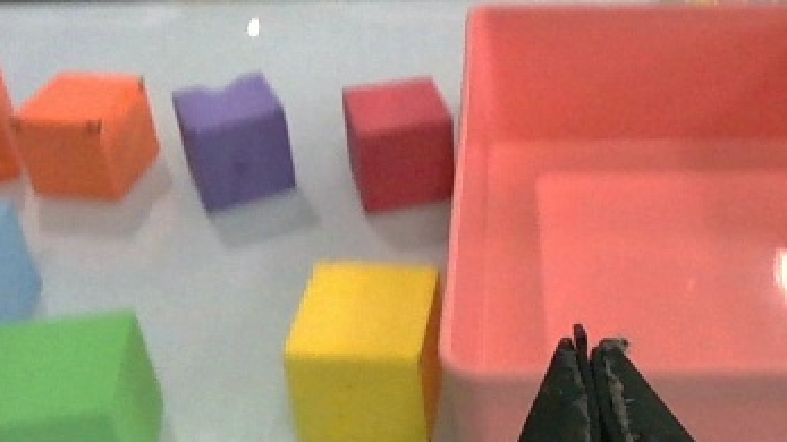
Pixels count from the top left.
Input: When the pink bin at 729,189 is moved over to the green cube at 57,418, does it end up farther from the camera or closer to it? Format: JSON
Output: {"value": "closer"}
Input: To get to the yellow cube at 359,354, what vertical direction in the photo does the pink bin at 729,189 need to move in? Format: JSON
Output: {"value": "down"}
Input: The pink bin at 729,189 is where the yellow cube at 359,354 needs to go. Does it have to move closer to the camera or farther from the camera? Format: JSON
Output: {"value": "farther"}
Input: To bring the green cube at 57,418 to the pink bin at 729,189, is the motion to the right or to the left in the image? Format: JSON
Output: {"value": "right"}
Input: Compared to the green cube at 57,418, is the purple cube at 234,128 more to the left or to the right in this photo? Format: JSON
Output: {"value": "right"}
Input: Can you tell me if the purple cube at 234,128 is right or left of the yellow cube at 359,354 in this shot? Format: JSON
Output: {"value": "left"}
